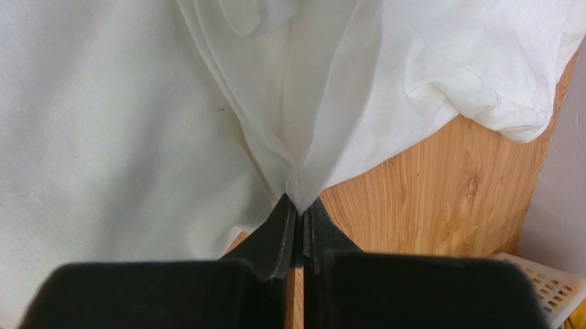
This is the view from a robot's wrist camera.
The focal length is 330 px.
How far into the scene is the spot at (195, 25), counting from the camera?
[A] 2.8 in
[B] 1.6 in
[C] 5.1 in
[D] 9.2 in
C
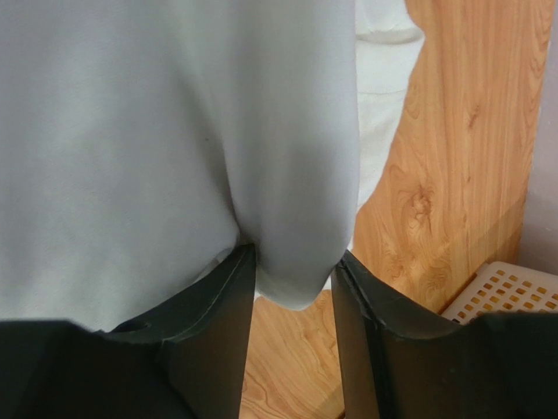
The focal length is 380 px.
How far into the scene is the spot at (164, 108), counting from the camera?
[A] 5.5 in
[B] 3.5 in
A
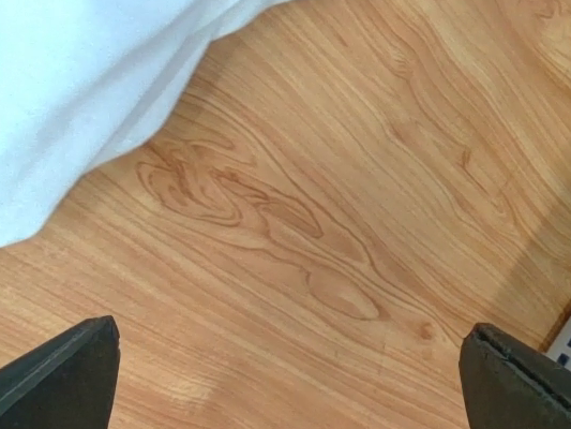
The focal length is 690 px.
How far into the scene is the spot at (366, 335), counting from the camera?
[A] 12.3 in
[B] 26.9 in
A
